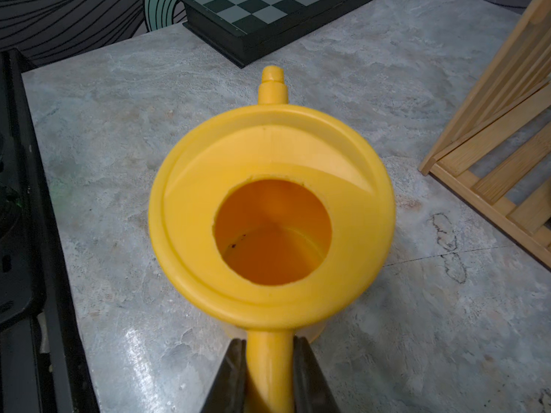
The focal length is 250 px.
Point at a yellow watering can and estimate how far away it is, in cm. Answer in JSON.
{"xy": [229, 180], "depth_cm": 10.1}
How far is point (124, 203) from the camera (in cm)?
23.2
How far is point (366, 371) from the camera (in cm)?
16.6
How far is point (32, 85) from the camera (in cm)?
32.0
